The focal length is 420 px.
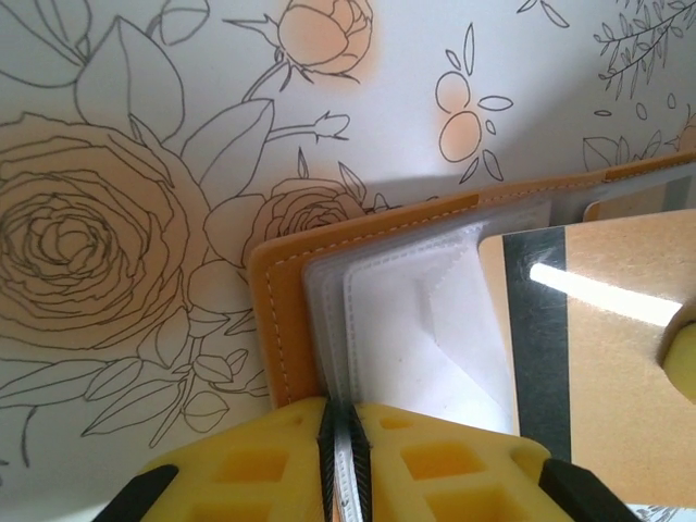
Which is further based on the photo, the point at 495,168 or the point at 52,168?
the point at 495,168

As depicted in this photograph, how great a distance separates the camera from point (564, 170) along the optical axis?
0.391 ft

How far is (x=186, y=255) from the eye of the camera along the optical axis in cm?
7.7

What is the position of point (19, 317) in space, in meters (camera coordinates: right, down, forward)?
(-0.053, 0.009, 0.067)

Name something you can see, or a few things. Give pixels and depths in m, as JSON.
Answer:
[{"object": "tan card", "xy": [614, 359], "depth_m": 0.098}, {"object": "card holder", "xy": [285, 326], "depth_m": 0.086}]

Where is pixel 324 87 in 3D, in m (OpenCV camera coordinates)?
(-0.005, -0.033, 0.080)

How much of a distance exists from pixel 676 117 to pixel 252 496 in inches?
6.50

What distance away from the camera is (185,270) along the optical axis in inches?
3.05

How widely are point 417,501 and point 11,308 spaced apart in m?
0.068

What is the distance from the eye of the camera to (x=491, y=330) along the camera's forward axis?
0.101 meters

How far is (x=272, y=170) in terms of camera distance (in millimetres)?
80

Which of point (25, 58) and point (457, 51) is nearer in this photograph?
point (25, 58)

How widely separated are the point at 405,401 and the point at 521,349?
3.2 centimetres

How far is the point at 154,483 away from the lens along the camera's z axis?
0.058 metres

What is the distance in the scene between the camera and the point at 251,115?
7.5cm

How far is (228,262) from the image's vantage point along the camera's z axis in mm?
81

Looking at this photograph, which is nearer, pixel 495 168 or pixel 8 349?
pixel 8 349

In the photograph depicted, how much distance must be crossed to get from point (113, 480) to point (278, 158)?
2.79 inches
